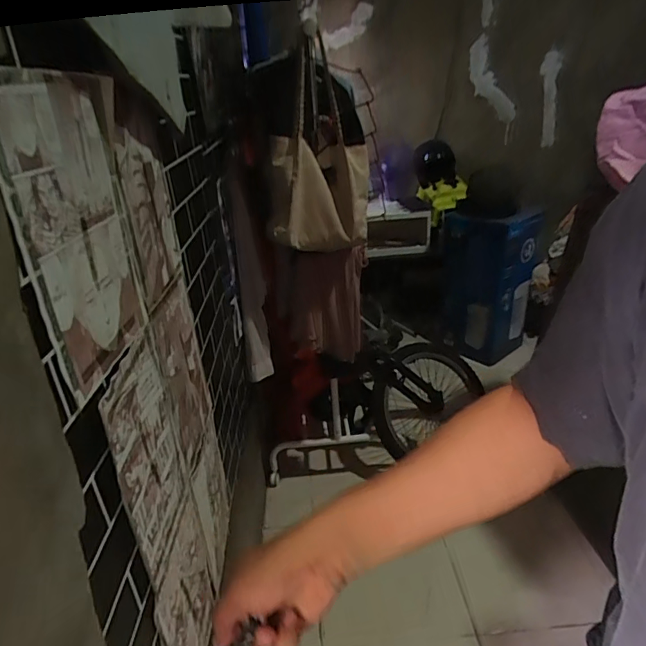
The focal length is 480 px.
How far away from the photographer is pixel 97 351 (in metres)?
0.506

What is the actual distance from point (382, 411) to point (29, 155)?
1551mm

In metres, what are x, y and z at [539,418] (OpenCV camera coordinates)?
(0.182, 0.081, 0.404)

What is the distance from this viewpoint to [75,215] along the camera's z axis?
477 millimetres

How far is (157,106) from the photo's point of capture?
659 mm

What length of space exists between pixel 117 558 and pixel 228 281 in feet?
2.550

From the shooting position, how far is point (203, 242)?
3.247 feet

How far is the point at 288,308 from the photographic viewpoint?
146.3 cm

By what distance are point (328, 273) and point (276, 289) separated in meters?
0.158

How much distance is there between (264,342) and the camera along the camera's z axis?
57.15 inches

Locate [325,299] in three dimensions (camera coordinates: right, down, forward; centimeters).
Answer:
(0.7, -7.1, 147.7)

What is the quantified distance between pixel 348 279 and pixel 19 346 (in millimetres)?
1036

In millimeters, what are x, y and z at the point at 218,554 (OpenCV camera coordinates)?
(-201, 445, 927)

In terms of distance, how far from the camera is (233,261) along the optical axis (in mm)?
1253

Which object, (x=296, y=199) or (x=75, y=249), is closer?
(x=75, y=249)

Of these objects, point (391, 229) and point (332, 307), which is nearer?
point (332, 307)

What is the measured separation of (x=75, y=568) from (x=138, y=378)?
0.747ft

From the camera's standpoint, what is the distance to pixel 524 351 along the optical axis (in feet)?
7.786

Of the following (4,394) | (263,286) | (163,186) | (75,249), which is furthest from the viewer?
(263,286)

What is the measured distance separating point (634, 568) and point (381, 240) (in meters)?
2.273

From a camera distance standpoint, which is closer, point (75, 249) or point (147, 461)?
point (75, 249)

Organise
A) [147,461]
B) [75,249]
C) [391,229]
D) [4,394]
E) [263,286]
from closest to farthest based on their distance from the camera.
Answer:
[4,394] < [75,249] < [147,461] < [263,286] < [391,229]

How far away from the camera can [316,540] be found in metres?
0.384
